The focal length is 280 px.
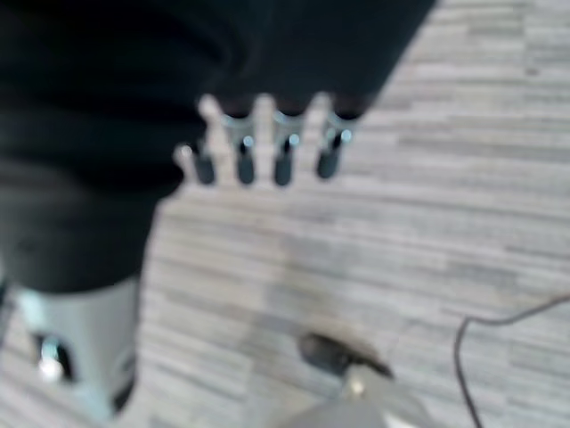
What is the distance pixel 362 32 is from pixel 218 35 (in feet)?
0.208

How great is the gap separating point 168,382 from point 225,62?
29.48 inches

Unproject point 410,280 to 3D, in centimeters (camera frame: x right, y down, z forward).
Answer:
(27.8, 10.6, 56.7)

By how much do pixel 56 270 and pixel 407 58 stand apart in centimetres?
82.8

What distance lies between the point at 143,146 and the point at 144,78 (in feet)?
0.123

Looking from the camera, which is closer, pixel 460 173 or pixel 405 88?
pixel 460 173

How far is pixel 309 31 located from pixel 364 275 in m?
0.553

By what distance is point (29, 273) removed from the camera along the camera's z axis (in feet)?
0.319

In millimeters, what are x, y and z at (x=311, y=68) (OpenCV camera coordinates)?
(12, -49, 87)

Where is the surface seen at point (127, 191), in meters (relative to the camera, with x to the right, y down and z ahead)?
(-0.051, -0.013, 0.101)

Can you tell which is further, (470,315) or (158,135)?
(470,315)

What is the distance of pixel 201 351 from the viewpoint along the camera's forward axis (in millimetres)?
655

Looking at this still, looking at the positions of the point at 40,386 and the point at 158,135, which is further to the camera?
the point at 40,386

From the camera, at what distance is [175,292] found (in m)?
0.716

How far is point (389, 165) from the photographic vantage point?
627mm

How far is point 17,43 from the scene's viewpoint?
2.55 inches

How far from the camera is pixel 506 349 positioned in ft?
1.639

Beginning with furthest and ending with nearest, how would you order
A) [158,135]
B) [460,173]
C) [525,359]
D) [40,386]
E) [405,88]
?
[40,386], [405,88], [460,173], [525,359], [158,135]

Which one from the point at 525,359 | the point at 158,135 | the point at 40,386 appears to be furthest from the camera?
the point at 40,386

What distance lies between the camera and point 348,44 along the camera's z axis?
0.099m

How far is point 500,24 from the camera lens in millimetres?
634

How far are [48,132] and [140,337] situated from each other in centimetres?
75.3

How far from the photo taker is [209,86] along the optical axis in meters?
0.074
